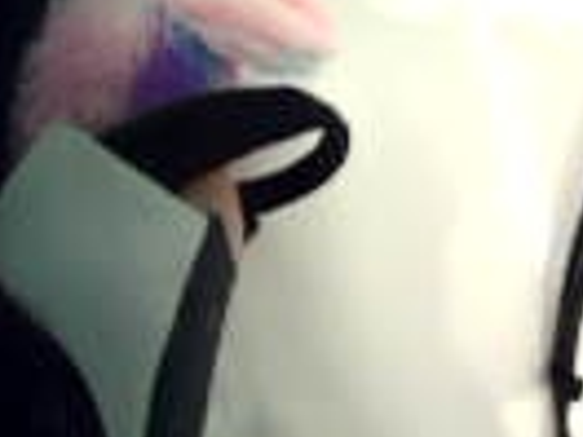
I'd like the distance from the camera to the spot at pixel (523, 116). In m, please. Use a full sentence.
Measured from the camera, the spot at pixel (523, 116) is 0.107 m away.
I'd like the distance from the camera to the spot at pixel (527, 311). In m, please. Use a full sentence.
From where the picture was taken, the spot at pixel (527, 311) is about 0.114 m away.
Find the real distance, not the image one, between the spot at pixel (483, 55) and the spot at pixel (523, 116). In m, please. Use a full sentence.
The spot at pixel (523, 116) lies at a distance from the spot at pixel (483, 55) of about 0.028 m.
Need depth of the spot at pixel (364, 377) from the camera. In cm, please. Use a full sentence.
Measured from the camera, the spot at pixel (364, 377) is 13.4 cm away.
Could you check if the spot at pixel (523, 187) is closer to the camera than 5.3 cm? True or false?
false
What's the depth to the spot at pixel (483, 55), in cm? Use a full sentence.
The camera sees the spot at pixel (483, 55) at a depth of 10.9 cm.
